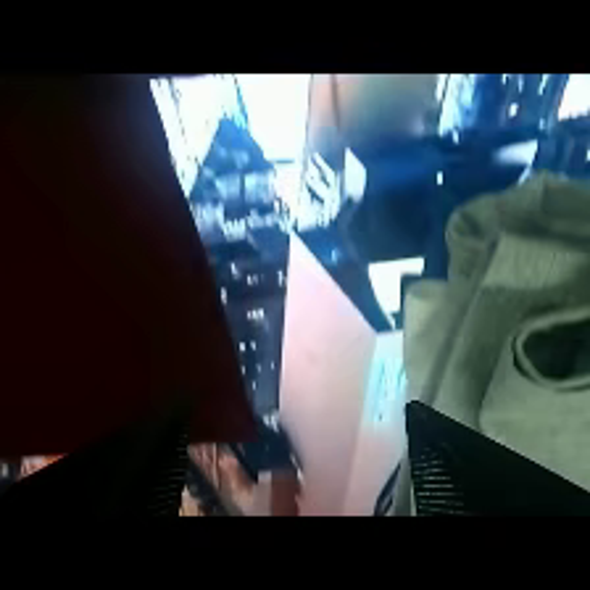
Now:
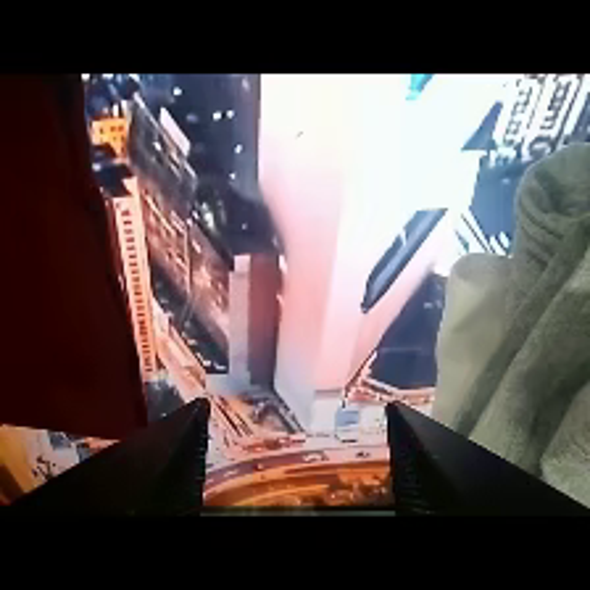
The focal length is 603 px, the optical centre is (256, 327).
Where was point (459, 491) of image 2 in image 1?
on the gripper
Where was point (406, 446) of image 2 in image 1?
on the gripper
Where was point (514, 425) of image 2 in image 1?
[460, 399]
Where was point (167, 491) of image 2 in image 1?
on the gripper
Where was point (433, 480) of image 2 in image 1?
on the gripper
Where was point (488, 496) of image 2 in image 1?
on the gripper
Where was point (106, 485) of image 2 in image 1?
on the gripper
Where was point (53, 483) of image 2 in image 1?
on the gripper
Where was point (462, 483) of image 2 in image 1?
on the gripper
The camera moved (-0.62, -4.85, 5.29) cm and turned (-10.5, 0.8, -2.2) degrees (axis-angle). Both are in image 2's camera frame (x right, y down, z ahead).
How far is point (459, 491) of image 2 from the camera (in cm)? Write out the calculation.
Same point in image 1: it moves with the camera, so can't triangulate
Estimated depth ≈ 11.4 cm
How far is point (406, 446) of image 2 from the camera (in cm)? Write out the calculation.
Same point in image 1: it moves with the camera, so can't triangulate
Estimated depth ≈ 14.5 cm
